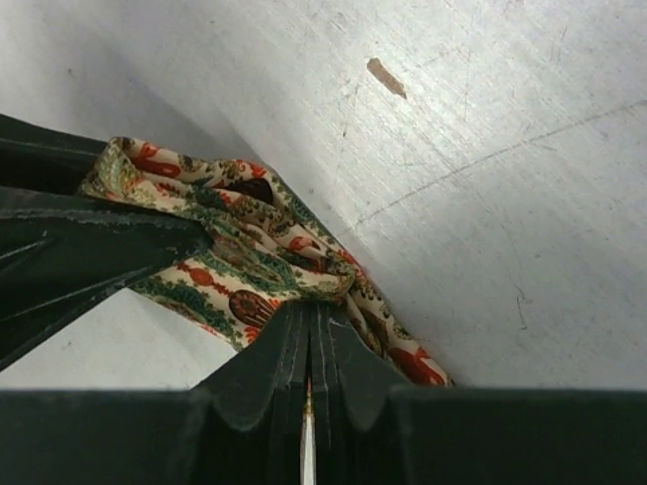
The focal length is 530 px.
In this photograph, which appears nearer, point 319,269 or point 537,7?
point 537,7

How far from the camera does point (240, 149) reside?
15.6cm

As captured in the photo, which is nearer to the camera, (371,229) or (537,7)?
(537,7)

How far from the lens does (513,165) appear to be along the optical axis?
0.12 m

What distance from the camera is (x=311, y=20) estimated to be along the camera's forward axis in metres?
0.13

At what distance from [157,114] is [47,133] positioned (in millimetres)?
46

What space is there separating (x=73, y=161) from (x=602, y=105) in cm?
12.0

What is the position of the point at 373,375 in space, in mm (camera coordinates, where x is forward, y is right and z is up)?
(87, 8, -22)

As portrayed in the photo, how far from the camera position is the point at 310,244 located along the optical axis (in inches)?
5.66

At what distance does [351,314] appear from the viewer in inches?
5.51

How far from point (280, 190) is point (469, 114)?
0.185 ft

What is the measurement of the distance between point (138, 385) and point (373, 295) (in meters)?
0.14

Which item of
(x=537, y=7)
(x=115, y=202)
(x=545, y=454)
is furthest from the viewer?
(x=115, y=202)

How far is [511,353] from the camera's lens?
0.13m

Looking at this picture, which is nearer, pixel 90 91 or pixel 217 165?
pixel 217 165

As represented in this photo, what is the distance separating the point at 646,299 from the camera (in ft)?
0.37

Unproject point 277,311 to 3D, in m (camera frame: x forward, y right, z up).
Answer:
(0.126, -0.011, -0.016)

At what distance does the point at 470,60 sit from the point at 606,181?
38mm

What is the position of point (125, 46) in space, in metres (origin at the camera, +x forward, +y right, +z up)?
(0.166, -0.064, 0.063)

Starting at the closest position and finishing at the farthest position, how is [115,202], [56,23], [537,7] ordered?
[537,7] < [115,202] < [56,23]

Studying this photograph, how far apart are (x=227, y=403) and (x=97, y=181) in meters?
0.07

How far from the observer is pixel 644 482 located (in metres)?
0.03

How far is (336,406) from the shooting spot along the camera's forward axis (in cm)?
7.4
